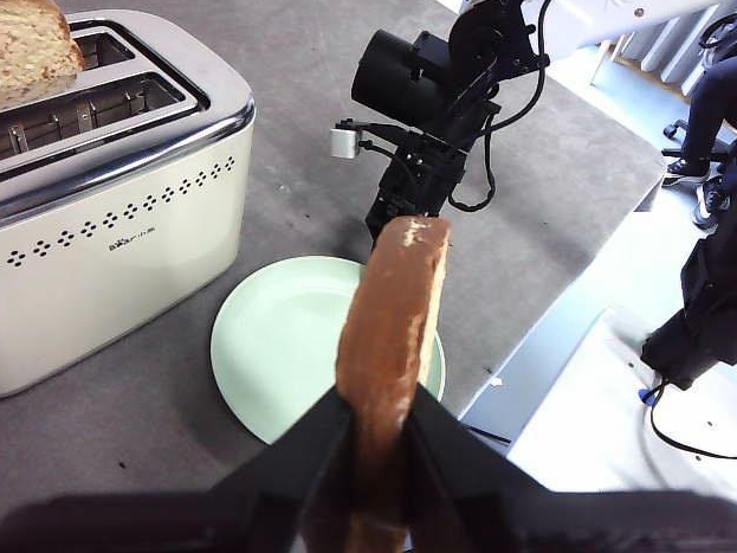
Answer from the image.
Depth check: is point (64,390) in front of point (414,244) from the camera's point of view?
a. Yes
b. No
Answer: b. No
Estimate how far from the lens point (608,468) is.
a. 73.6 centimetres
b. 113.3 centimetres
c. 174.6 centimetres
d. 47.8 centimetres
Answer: d. 47.8 centimetres
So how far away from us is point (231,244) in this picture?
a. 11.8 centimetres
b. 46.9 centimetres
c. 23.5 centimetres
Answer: b. 46.9 centimetres
